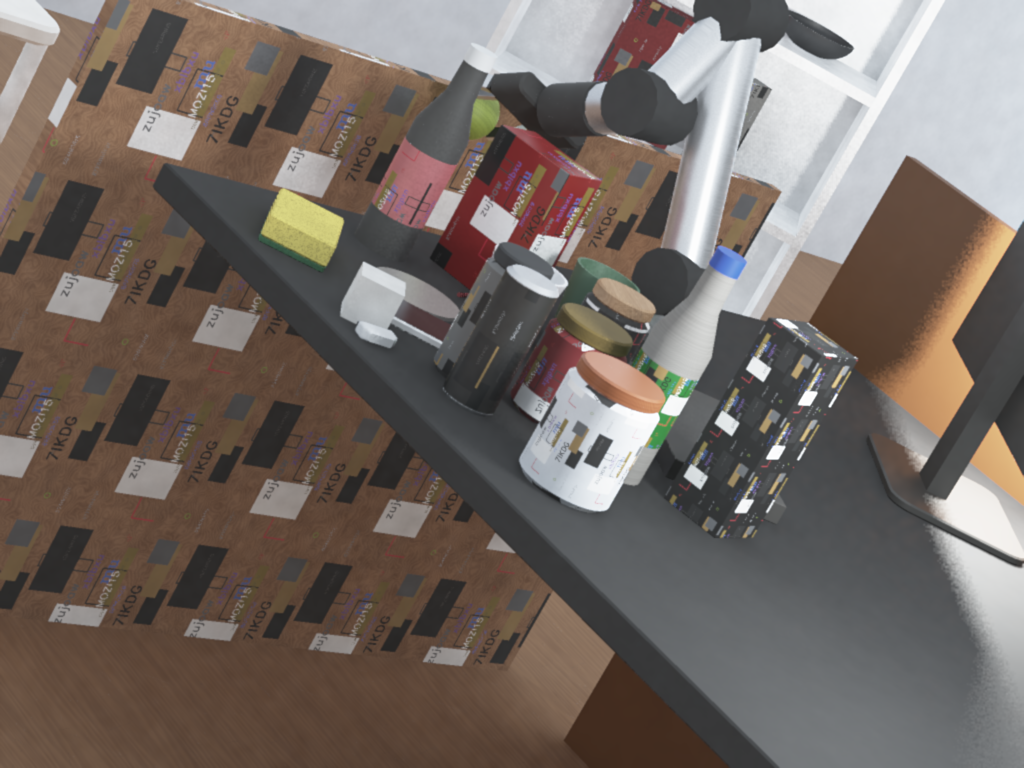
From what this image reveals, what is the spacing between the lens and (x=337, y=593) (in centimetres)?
349.6

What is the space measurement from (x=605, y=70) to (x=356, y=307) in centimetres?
210.1

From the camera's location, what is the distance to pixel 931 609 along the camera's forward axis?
2.671 meters

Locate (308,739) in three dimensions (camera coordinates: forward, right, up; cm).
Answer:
(329.2, -24.2, -42.2)

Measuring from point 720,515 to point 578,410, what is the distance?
220mm

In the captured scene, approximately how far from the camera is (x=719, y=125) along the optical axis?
289.9 cm

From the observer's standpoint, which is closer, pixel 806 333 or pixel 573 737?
pixel 806 333

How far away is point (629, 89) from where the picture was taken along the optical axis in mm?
2866

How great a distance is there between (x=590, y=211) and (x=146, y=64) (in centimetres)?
70.5

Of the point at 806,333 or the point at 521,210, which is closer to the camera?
the point at 806,333

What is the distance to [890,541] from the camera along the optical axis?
2812 millimetres

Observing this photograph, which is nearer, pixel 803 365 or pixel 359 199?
pixel 803 365

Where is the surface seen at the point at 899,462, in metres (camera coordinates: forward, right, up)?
(3.075, 0.430, -0.087)

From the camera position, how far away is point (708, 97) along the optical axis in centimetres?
290.1

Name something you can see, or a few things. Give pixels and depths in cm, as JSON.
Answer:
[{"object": "bottle", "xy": [424, 162], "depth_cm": 279.3}]

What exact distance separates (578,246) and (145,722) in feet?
2.599

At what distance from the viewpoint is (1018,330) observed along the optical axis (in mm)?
2985

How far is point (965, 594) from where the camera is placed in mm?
2775
